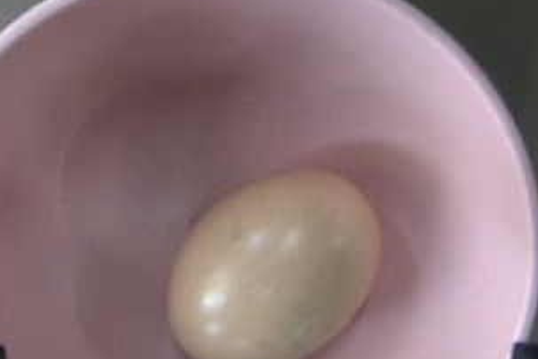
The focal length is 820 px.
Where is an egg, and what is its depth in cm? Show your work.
Location: (277, 265)
Edge pixels: (169, 324), (377, 220)
Apparent size = √((377 − 169)² + (324 − 220)²) = 233 px
True size ≈ 5.8 cm
Depth = focal length × true size / apparent size = 820 × 5.8 / 233 = 20.4 cm
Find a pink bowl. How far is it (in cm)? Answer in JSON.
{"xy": [174, 79], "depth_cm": 20.8}
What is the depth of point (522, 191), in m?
0.17
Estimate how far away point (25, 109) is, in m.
0.19
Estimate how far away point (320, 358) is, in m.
0.21
